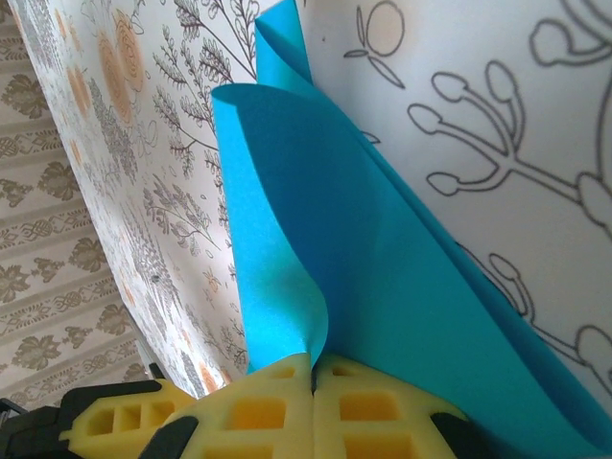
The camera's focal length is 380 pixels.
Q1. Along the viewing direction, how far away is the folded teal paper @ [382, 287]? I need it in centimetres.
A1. ~6.7 cm

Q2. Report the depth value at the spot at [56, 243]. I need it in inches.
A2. ~26.1 in

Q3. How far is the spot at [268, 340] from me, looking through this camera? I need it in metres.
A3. ~0.105 m

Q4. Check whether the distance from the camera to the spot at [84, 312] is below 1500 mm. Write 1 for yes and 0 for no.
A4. 1

